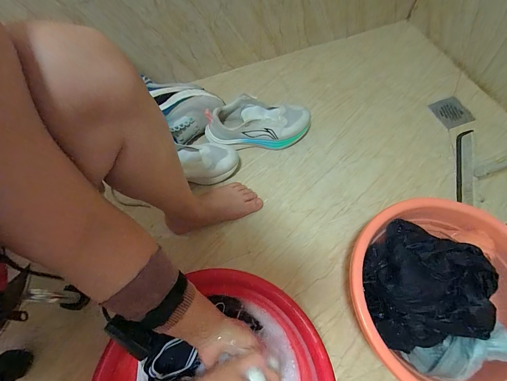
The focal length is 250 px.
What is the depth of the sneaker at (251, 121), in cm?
69.9
